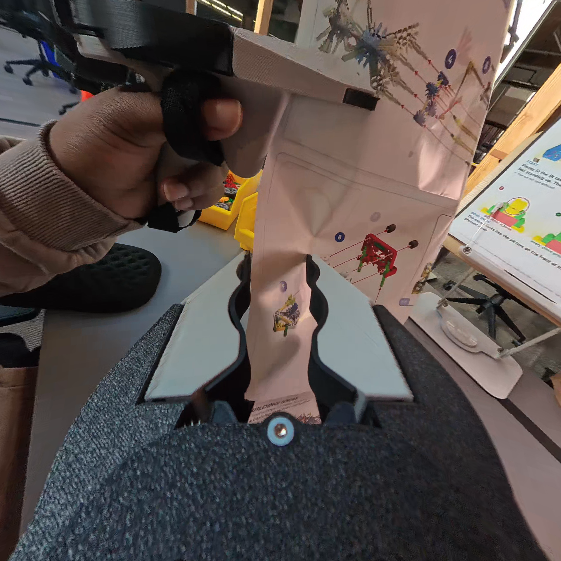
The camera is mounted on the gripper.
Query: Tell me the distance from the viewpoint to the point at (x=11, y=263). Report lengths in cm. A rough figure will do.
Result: 17 cm.
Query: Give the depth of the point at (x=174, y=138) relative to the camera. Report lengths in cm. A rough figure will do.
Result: 12 cm.
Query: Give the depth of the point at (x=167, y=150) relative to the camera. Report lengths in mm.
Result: 149 mm.
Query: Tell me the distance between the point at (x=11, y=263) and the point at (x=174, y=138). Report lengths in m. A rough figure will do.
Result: 0.16 m.
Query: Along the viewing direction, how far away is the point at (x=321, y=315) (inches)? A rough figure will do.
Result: 4 in.
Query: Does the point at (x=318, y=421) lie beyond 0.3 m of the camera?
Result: No.
